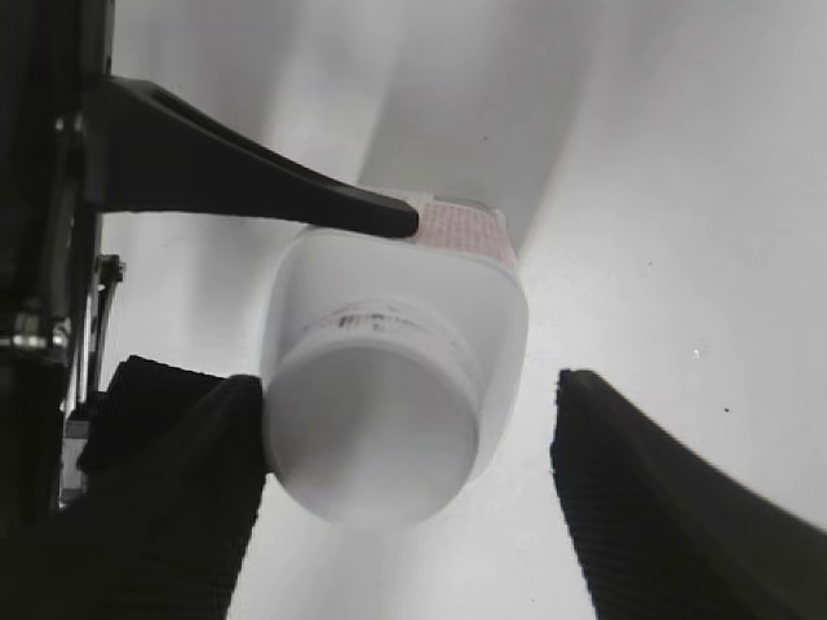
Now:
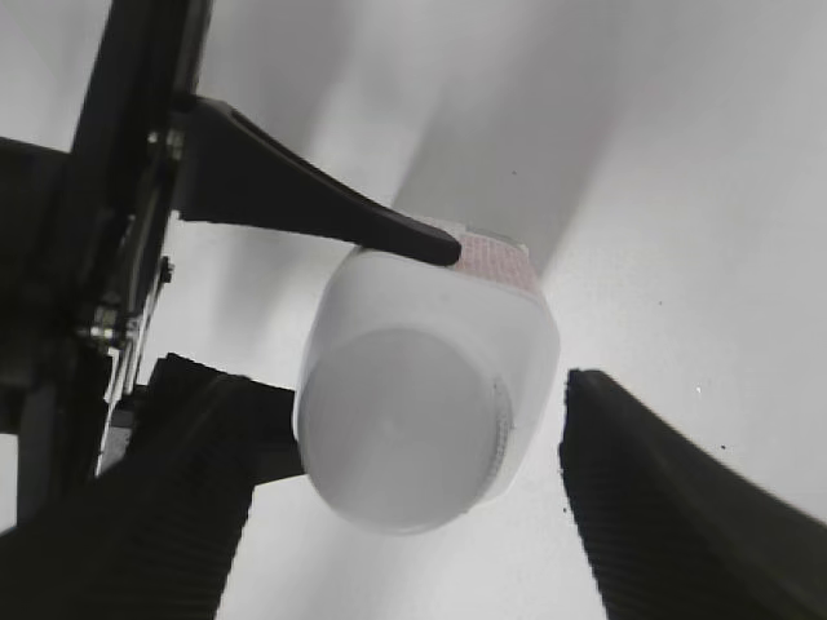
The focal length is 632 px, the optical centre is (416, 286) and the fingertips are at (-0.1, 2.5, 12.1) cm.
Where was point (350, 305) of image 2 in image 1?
[303, 289]
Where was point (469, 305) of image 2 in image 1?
[431, 279]
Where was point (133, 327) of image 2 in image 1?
[61, 332]
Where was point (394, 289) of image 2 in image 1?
[348, 268]
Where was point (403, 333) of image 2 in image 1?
[363, 317]
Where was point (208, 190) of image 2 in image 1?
[126, 177]
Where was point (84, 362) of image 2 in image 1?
[25, 373]
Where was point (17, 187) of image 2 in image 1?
out of view
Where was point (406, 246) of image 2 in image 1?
[359, 220]
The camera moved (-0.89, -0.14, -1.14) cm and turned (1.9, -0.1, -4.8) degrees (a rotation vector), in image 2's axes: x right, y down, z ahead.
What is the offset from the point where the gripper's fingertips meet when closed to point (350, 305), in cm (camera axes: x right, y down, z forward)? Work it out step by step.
Match in image 1: (303, 289)
Lens distortion: small
With the camera's turn undone = (303, 289) rotated by (-1.9, 0.1, 4.8) degrees = (303, 301)
Parallax in x = 303 − 350 = -47 px
Pixels from centre = 303 − 416 = -113 px
Depth = (focal length × move right − pixels from centre × move ahead) ÷ parallax = (632 × (-0.89) − (-113) × (-1.14)) ÷ (-47) = (-562.48 − 128.82) ÷ (-47) = -691.3 ÷ (-47) = 14.7 cm
Right of the camera = (x − centre x) × depth ÷ focal length = (350 − 416) × 14.7 ÷ 632 = -1.5 cm
Down from the camera = (y − centre y) × depth ÷ focal length = (305 − 286) × 14.7 ÷ 632 = 0.4 cm
From the fingertips = (right, down, depth) − fingertips = (-1.5, 0.4, 14.7) − (-0.1, 2.5, 12.1) = (-1.4, -2.1, 2.6) cm
If I closed now, would that point be between the fingertips? no
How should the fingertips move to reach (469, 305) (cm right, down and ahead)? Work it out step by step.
Match in image 1: (431, 279)
Lens distortion: small
With the camera's turn undone = (431, 279) rotated by (-1.9, 0.1, 4.8) degrees = (432, 301)
Parallax in x = 432 − 469 = -37 px
Pixels from centre = 432 − 416 = 16 px
Depth = (focal length × move right − pixels from centre × move ahead) ÷ parallax = (632 × (-0.89) − 16 × (-1.14)) ÷ (-37) = (-562.48 − (-18.24)) ÷ (-37) = -544.24 ÷ (-37) = 14.7 cm
Right of the camera = (x − centre x) × depth ÷ focal length = (469 − 416) × 14.7 ÷ 632 = 1.2 cm
Down from the camera = (y − centre y) × depth ÷ focal length = (305 − 286) × 14.7 ÷ 632 = 0.4 cm
From the fingertips = (right, down, depth) − fingertips = (1.2, 0.4, 14.7) − (-0.1, 2.5, 12.1) = (1.3, -2.1, 2.6) cm
If I closed now, would that point be between the fingertips? no
